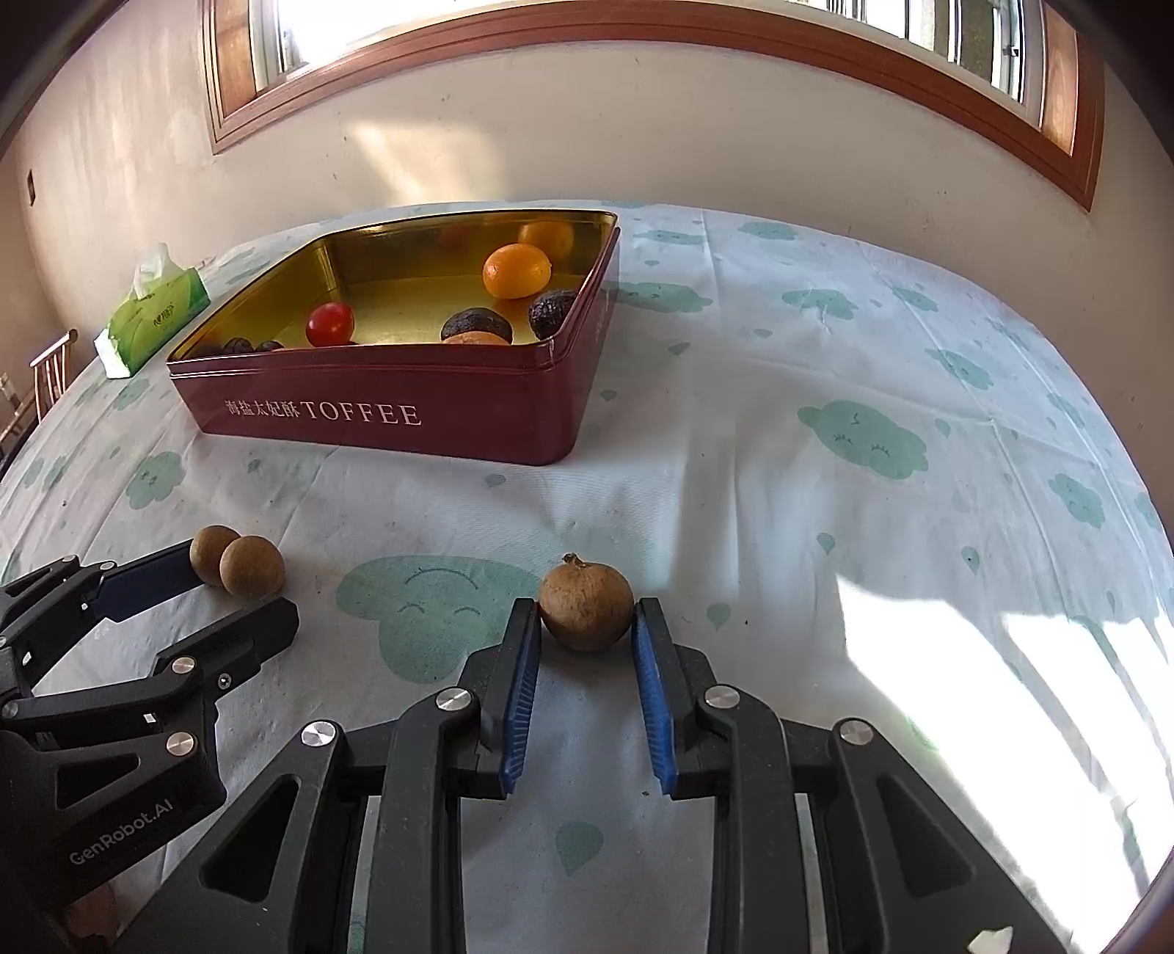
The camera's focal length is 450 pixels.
The round brown fruit at [585, 601] or the dark wrinkled fruit at [475, 319]: which one is nearer the camera? Reply in plain English.
Answer: The round brown fruit is closest.
